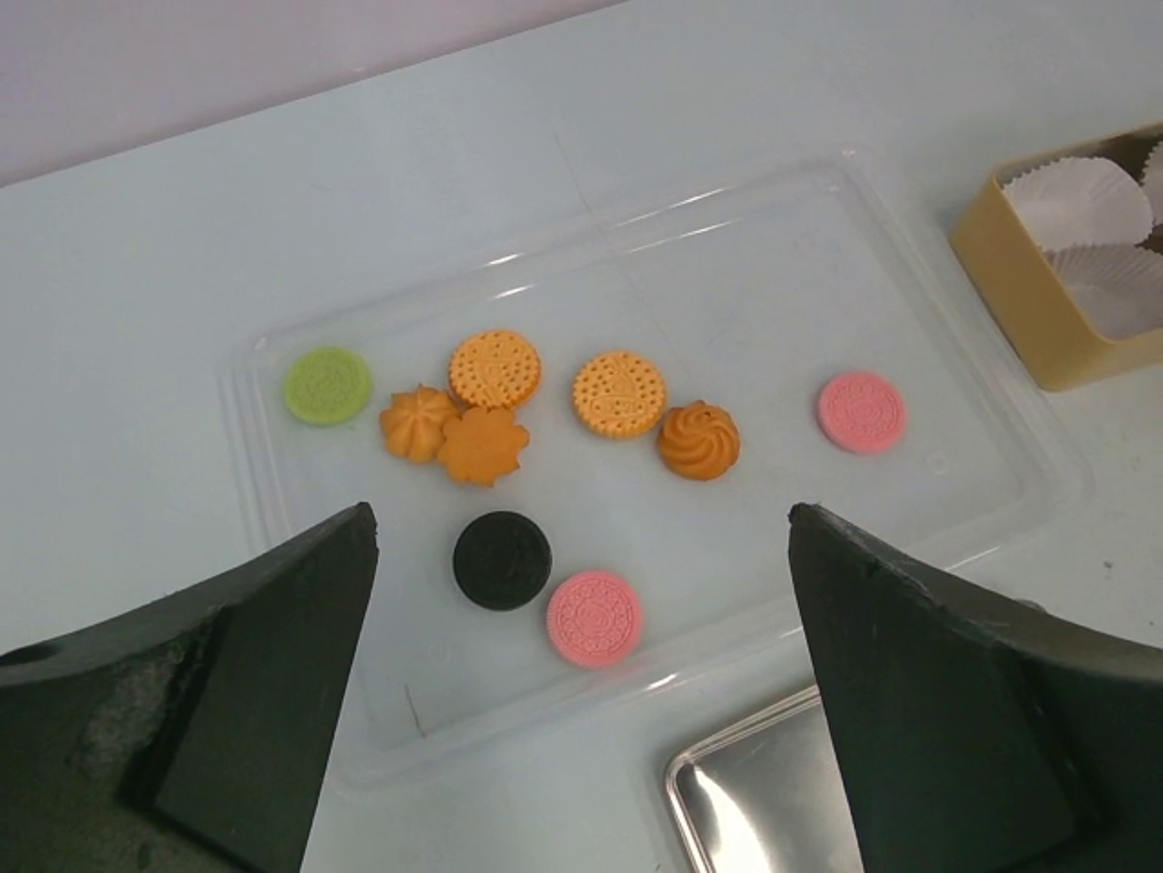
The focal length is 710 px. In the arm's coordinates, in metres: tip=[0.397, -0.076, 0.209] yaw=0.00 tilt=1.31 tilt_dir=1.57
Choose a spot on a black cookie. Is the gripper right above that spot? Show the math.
Black cookie: at (502, 559)
Where the gripper would land: (594, 652)
Offset right in the image: about -0.043 m
Offset up in the image: about 0.041 m
Image right, in the arm's axes = (cos(yaw), sin(yaw)) = (cos(0.00), sin(0.00)) = (1.000, 0.000)
Image up, in the arm's axes = (-sin(yaw), cos(yaw)) = (0.000, 1.000)
Move = offset right * image right + offset up * image up = -0.043 * (1.000, 0.000) + 0.041 * (0.000, 1.000) = (-0.043, 0.041) m
Target = tip + move = (0.397, -0.076) + (-0.043, 0.041) = (0.354, -0.035) m
Length of the move = sqrt((-0.043)^2 + 0.041^2) = 0.059 m
Lined up (within 0.02 m)? 0.059 >= 0.02, so no
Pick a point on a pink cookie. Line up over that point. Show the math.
Pink cookie: at (595, 608)
Where the gripper would land: (594, 652)
Offset right in the image: about 0.000 m
Offset up in the image: about 0.020 m
Image right, in the arm's axes = (cos(yaw), sin(yaw)) = (cos(0.00), sin(0.00)) = (1.000, 0.000)
Image up, in the arm's axes = (-sin(yaw), cos(yaw)) = (0.000, 1.000)
Move = offset right * image right + offset up * image up = 0.000 * (1.000, 0.000) + 0.020 * (0.000, 1.000) = (0.000, 0.020) m
Target = tip + move = (0.397, -0.076) + (0.000, 0.020) = (0.397, -0.056) m
Length of the move = sqrt(0.000^2 + 0.020^2) = 0.02000 m
Lined up before moving (within 0.02 m)? 0.02000 >= 0.02, so no
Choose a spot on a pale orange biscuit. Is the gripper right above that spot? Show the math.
Pale orange biscuit: at (620, 390)
Where the gripper would land: (594, 652)
Offset right in the image: about 0.015 m
Offset up in the image: about 0.129 m
Image right, in the arm's axes = (cos(yaw), sin(yaw)) = (cos(0.00), sin(0.00)) = (1.000, 0.000)
Image up, in the arm's axes = (-sin(yaw), cos(yaw)) = (0.000, 1.000)
Move = offset right * image right + offset up * image up = 0.015 * (1.000, 0.000) + 0.129 * (0.000, 1.000) = (0.015, 0.129) m
Target = tip + move = (0.397, -0.076) + (0.015, 0.129) = (0.412, 0.053) m
Length of the move = sqrt(0.015^2 + 0.129^2) = 0.130 m
Lined up (within 0.02 m)? 0.130 >= 0.02, so no
